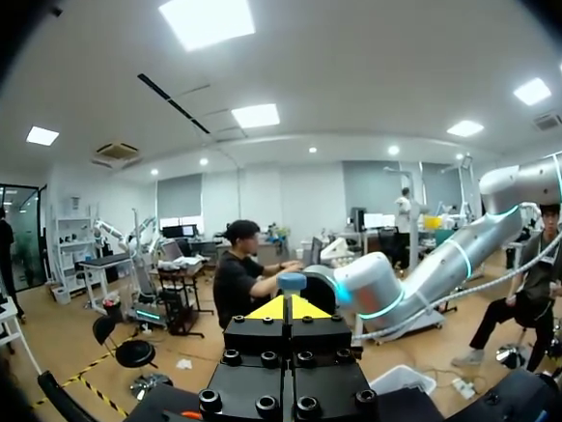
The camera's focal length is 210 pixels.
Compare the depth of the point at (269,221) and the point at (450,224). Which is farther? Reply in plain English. The point at (269,221) is more distant.
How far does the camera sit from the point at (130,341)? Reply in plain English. About 0.96 meters from the camera.
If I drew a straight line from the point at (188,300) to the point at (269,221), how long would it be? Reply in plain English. 2.88 meters or so.
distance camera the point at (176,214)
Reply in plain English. Around 5.23 meters.
